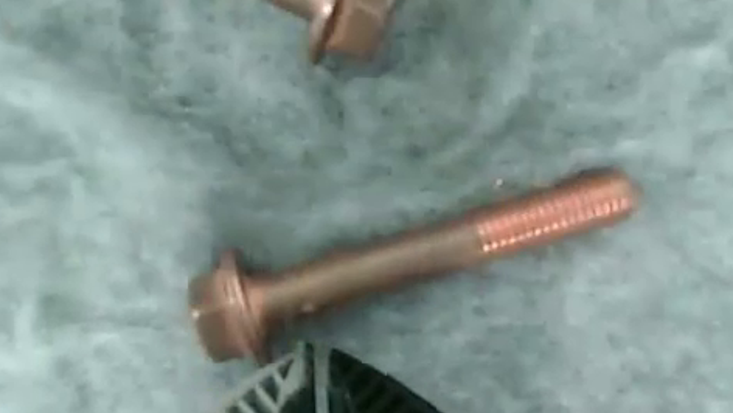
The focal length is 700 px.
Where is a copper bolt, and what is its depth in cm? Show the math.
Position in the image: (236, 308)
Opposite edges: (195, 327), (586, 171)
Apparent size = √((586 - 195)² + (327 - 171)²) = 421 px
Real size ≈ 7.0 cm
Distance from the camera = focal length · real size / apparent size = 700 · 7.0 / 421 = 11.6 cm
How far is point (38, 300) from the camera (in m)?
0.120
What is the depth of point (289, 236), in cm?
11.9
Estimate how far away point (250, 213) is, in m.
0.118
